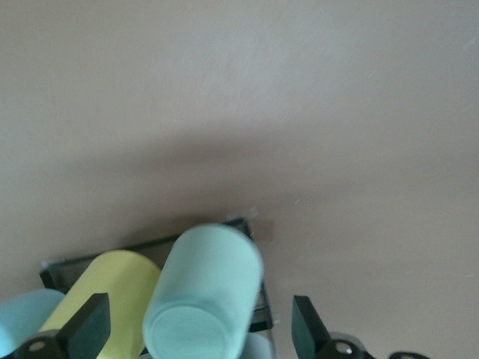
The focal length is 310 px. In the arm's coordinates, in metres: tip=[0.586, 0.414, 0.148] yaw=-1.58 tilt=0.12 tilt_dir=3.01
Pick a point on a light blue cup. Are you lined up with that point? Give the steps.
Light blue cup: pixel (198, 316)
Going straight down, the gripper lands at: (205, 287)
Gap right in the picture ≈ -0.003 m
Gap up in the picture ≈ -0.012 m
Picture right, in the arm's axes = (cos(yaw), sin(yaw)) = (cos(-1.58), sin(-1.58)) = (-0.009, -1.000)
Picture up, in the arm's axes = (-sin(yaw), cos(yaw)) = (1.000, -0.009)
Move = gap right × picture right + gap up × picture up = -0.003 × (-0.009, -1.000) + (-0.012) × (1.000, -0.009) = (-0.012, 0.003) m
Goal = tip + move = (0.586, 0.414) + (-0.012, 0.003) = (0.574, 0.417) m
Length of the move = √((-0.012)² + 0.003²) = 0.012 m
Lined up (within 0.02 m)? 0.012 < 0.02, so yes
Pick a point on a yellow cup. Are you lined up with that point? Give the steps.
Yellow cup: pixel (124, 274)
Going straight down, the gripper lands at: (205, 287)
Gap right in the picture ≈ -0.059 m
Gap up in the picture ≈ -0.013 m, after correcting for the viewing angle (in raw pixels, the point is above the landing spot)
Picture right, in the arm's axes = (cos(yaw), sin(yaw)) = (cos(-1.58), sin(-1.58)) = (-0.009, -1.000)
Picture up, in the arm's axes = (-sin(yaw), cos(yaw)) = (1.000, -0.009)
Move = gap right × picture right + gap up × picture up = -0.059 × (-0.009, -1.000) + (-0.013) × (1.000, -0.009) = (-0.012, 0.059) m
Goal = tip + move = (0.586, 0.414) + (-0.012, 0.059) = (0.574, 0.473) m
Length of the move = √((-0.012)² + 0.059²) = 0.060 m
Lined up (within 0.02 m)? 0.060 ≥ 0.02, so no
